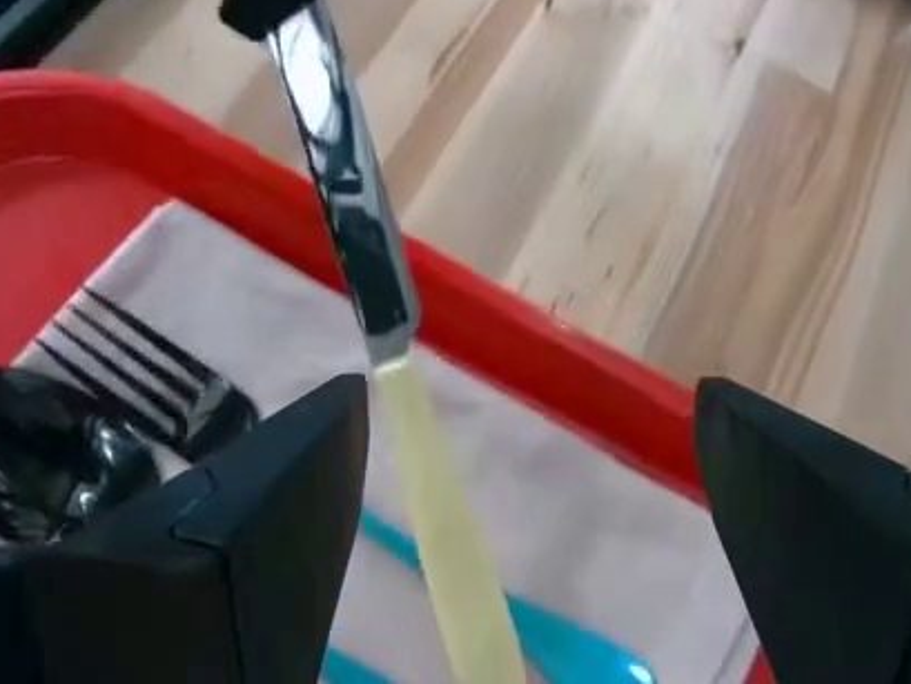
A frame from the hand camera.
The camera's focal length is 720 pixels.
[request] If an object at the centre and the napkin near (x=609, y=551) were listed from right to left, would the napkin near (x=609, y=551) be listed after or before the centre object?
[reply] before
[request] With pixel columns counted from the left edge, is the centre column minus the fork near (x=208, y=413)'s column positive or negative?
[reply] positive
